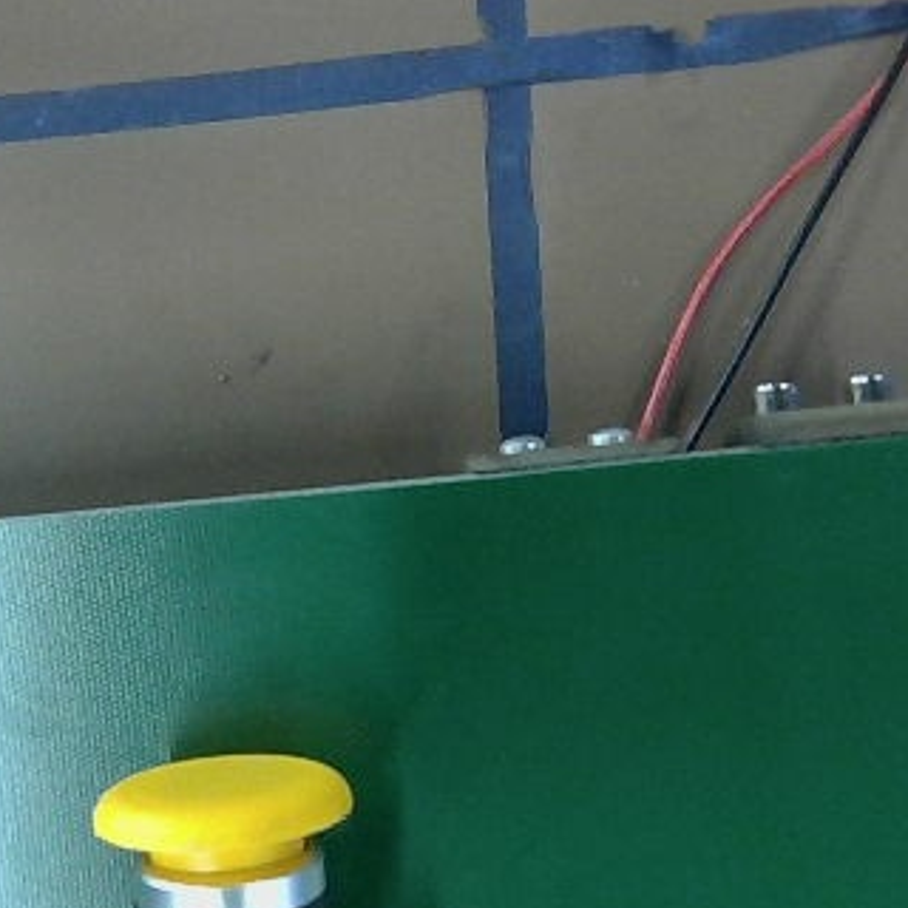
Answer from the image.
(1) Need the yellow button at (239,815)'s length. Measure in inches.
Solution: Around 1.6 inches.
